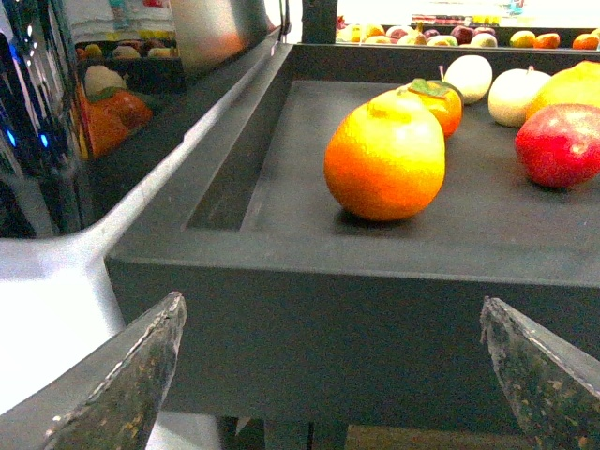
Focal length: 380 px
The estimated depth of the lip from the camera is 16 centimeters.
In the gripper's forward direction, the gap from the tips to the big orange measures 16 centimeters.
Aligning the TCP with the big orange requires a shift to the right.
